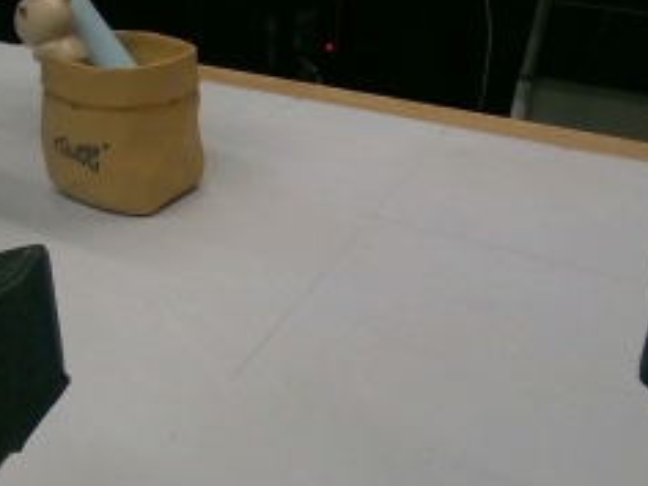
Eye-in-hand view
In this image, the depth of the spot at (23, 34) is roughly 274 millimeters.
Of the two, the spot at (440, 405) and the spot at (105, 303), the farther is the spot at (105, 303).
Checking the spot at (437, 28) against the spot at (479, 380), the farther from the camera turns out to be the spot at (437, 28).
The spot at (86, 144) is at a depth of 284 millimeters.
Relative to the camera, the spot at (204, 100) sits at a depth of 465 millimeters.
As the crow flies, the spot at (105, 303) to the spot at (86, 144) is 87 millimeters.
